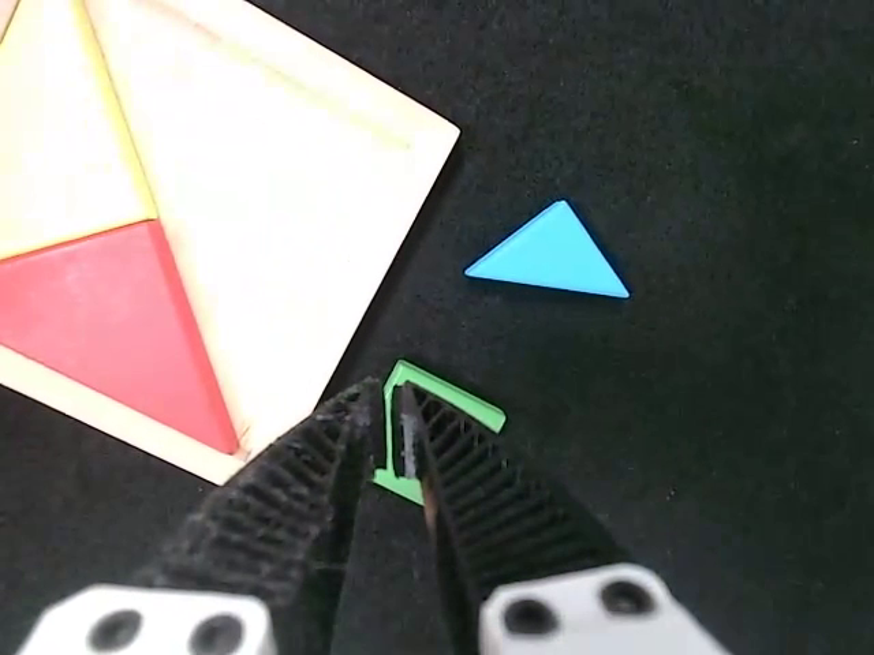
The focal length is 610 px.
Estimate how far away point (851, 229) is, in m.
0.188
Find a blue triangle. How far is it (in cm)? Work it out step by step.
Location: (551, 253)
Endpoints: (547, 287), (558, 201)
Apparent size = sqrt((558 - 547)^2 + (287 - 201)^2) = 87 px
True size ≈ 2.4 cm
Depth = focal length * true size / apparent size = 610 * 2.4 / 87 = 16.8 cm
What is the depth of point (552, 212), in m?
0.170
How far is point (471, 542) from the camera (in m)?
0.089
